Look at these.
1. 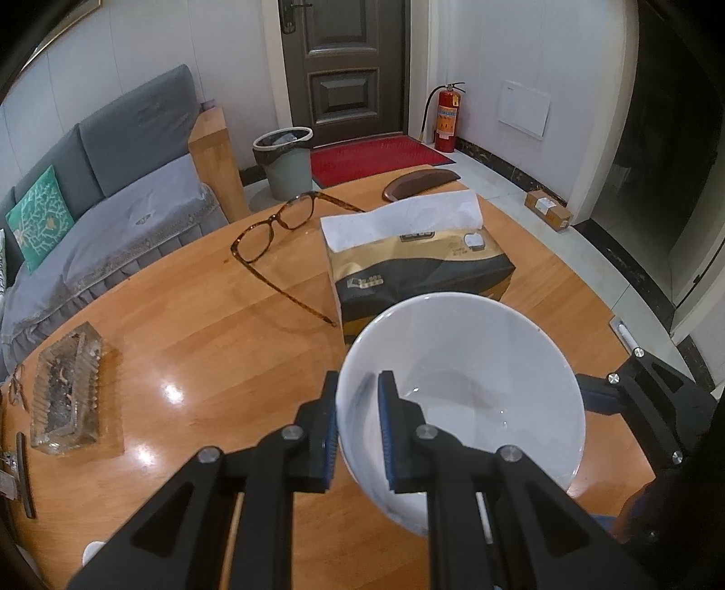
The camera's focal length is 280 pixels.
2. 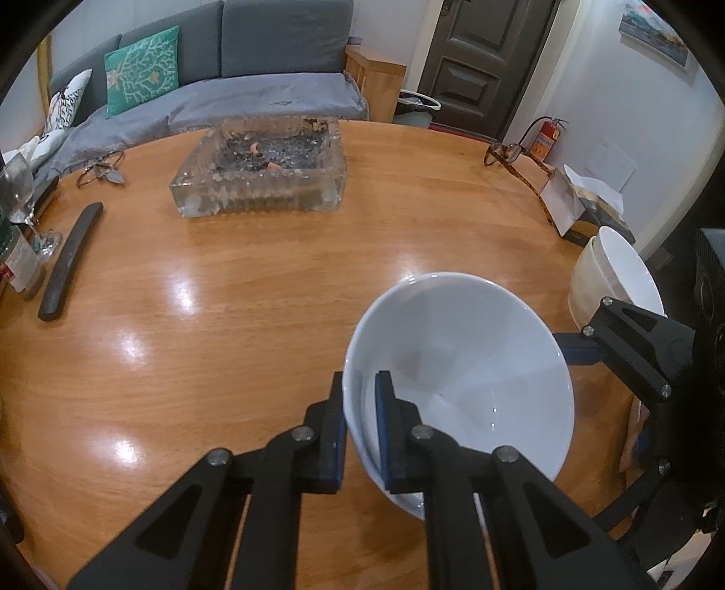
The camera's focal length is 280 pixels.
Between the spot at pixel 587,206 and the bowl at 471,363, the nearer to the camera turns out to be the bowl at 471,363.
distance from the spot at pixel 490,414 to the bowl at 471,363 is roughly 3 cm
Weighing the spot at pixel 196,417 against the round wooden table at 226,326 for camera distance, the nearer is the spot at pixel 196,417.
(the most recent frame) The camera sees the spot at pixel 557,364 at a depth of 12 cm.
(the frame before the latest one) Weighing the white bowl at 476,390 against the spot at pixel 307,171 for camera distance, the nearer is the white bowl at 476,390.
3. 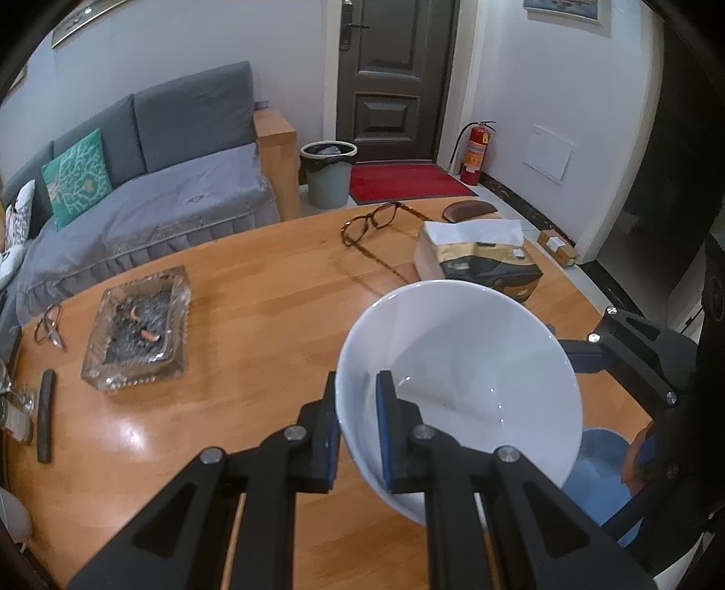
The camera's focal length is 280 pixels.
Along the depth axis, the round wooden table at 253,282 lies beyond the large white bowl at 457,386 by 21 cm.
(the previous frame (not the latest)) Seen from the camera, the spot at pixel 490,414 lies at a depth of 14 cm.
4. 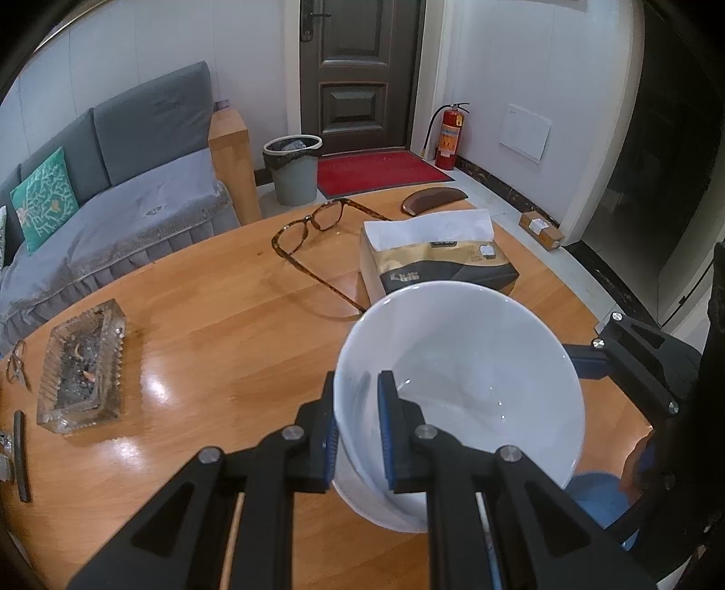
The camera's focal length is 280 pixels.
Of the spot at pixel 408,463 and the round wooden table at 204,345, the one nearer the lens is the spot at pixel 408,463.
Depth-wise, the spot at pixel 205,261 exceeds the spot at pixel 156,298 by 5 cm.
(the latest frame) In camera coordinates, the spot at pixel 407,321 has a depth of 14 cm.
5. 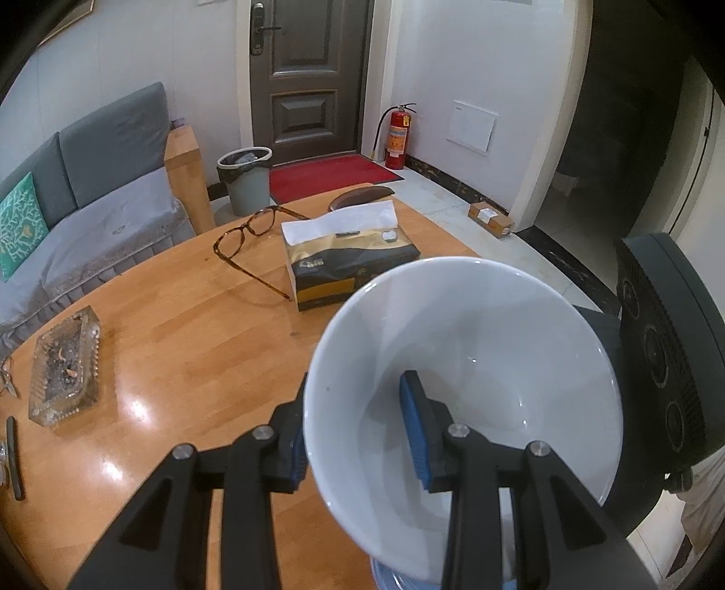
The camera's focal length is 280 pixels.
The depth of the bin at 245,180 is 112 cm.
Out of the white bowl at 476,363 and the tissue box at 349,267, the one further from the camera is the tissue box.
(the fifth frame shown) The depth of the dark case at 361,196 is 53 cm.
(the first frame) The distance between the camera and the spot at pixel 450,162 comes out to 149 cm.
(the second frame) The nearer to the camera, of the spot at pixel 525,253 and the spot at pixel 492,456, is the spot at pixel 492,456.
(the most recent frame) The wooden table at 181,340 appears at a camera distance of 29 cm.
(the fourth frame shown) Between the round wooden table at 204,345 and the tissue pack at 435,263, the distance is 25 cm.
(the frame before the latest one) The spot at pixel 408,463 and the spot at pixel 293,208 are 137 cm apart.
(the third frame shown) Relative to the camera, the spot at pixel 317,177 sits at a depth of 122 cm.
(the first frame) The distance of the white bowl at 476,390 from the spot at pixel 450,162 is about 171 cm.
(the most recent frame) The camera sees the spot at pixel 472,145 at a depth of 135 cm.
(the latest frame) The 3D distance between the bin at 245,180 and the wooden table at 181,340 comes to 109 cm.
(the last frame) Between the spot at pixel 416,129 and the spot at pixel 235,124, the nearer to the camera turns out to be the spot at pixel 235,124.
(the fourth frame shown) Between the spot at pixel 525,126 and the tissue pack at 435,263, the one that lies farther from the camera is the spot at pixel 525,126.
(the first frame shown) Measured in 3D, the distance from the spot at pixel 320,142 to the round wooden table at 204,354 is 177 cm.
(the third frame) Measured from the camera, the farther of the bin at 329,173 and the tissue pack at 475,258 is the bin.
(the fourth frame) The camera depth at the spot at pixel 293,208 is 128 cm.
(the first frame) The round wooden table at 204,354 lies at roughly 24 cm from the camera.
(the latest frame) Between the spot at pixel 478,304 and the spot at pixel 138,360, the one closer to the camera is the spot at pixel 478,304.
